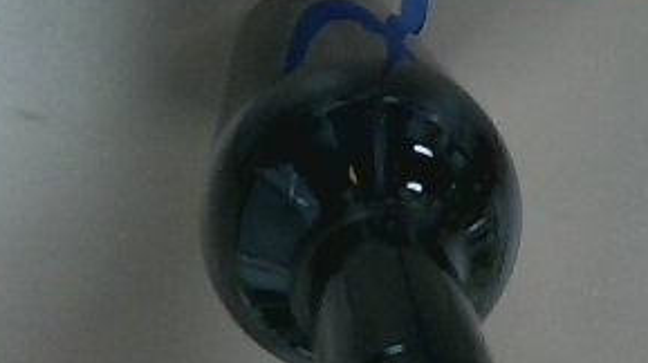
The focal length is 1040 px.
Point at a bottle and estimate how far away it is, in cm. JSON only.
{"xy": [364, 207], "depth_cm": 19.9}
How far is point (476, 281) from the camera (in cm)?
21.1
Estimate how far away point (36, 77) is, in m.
0.364
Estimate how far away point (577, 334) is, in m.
0.416
